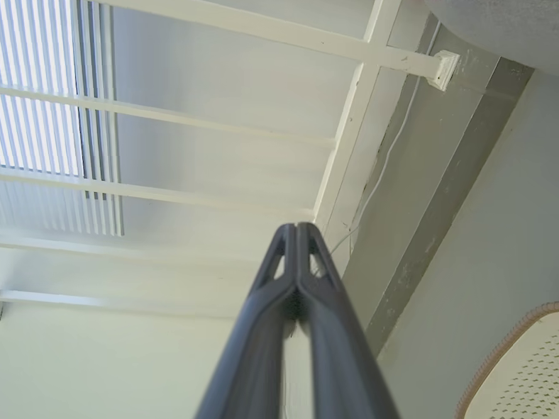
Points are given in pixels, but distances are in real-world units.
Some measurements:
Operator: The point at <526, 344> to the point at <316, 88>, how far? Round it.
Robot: About 78 centimetres
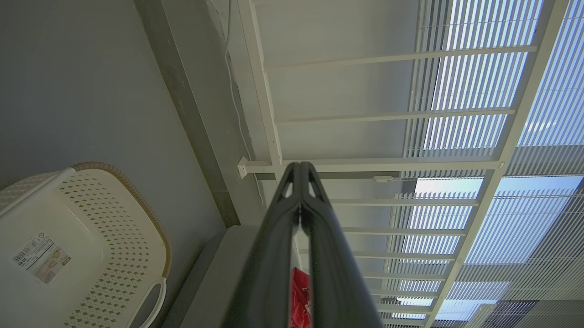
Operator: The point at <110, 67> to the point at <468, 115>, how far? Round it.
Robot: About 110 centimetres
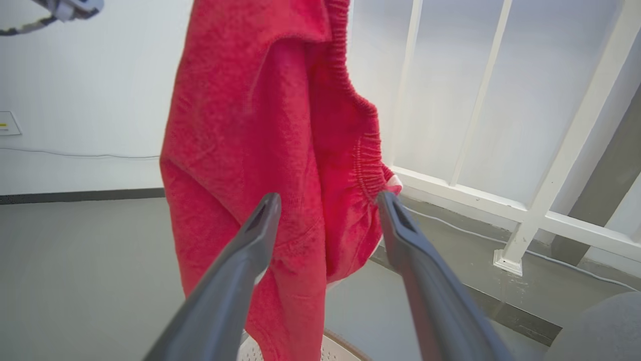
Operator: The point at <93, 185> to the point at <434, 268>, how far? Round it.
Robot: About 127 centimetres
